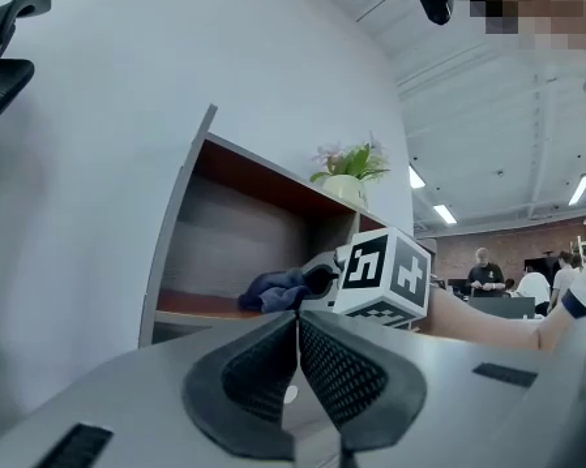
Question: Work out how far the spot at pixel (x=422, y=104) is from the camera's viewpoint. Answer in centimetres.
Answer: 164.2 centimetres.

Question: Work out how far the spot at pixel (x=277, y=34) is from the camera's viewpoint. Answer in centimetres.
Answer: 49.5 centimetres.

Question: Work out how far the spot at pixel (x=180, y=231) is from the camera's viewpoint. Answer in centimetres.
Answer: 31.4 centimetres.

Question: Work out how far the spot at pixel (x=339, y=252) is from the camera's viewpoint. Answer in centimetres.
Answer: 22.9 centimetres.

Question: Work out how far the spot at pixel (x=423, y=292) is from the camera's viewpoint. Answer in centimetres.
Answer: 15.7 centimetres.

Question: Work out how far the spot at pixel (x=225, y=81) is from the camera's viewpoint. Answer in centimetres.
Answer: 38.3 centimetres.

